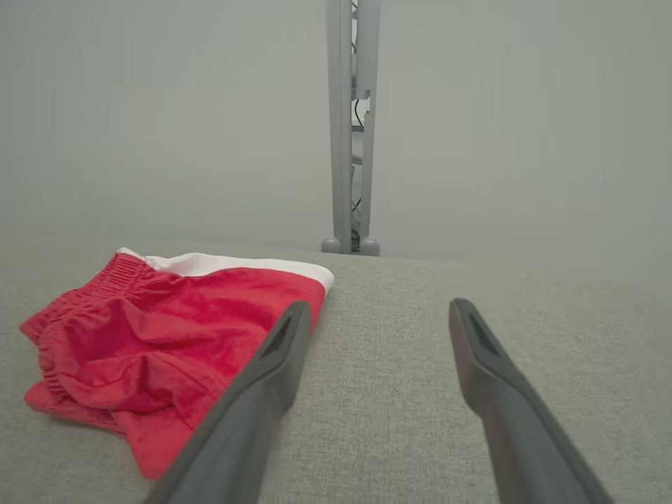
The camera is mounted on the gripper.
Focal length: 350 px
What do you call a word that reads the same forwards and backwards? A palindrome
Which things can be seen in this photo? A red and white piece of fabric, a grey textured surface, two gripper fingers, upright grey posts and pale grey panels.
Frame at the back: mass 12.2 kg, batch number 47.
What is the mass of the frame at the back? 12.2 kg
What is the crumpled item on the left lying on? A grey, textured surface
Depth check: which is nearer the camera, the spot at 302,80 or the garment at 159,330? Format: JSON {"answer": "garment at 159,330"}
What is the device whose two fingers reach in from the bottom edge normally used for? It is used for gripping and picking up objects.
